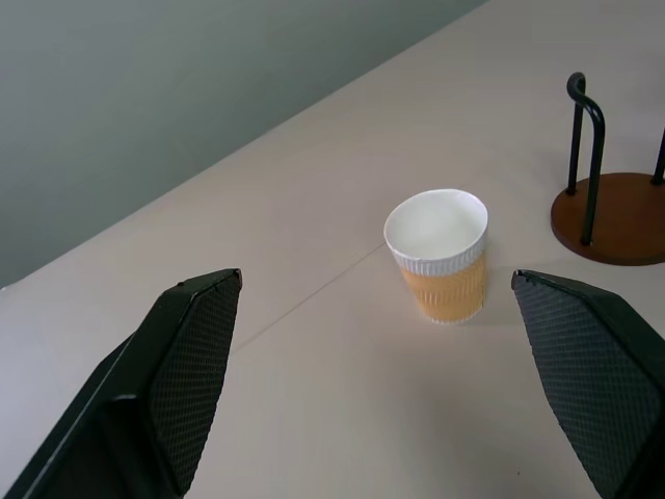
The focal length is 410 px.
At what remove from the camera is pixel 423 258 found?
287 millimetres

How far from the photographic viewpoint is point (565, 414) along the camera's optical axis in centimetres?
8.1

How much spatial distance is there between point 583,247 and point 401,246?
0.147 m

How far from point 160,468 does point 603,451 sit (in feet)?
0.239

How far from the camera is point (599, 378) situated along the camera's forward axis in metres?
0.070

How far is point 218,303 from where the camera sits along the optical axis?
0.086 m

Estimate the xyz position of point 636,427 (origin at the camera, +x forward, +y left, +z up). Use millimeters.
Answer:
(61, -46, -27)

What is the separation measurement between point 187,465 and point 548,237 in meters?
0.353

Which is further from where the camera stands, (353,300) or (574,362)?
(353,300)

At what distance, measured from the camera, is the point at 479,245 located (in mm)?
268

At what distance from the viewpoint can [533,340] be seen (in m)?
0.095

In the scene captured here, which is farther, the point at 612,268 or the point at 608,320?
the point at 612,268

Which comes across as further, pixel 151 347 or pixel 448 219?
pixel 448 219

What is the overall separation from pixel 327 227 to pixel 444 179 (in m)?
0.140

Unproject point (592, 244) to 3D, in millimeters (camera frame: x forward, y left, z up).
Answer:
(318, -204, 5)

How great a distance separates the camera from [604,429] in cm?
6.8

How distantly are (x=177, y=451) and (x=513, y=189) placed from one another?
406mm

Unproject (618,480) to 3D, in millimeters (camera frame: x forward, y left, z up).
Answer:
(65, -46, -37)

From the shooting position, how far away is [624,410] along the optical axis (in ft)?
0.207

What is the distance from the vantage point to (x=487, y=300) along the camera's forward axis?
326mm

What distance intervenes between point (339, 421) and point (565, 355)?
0.809 ft
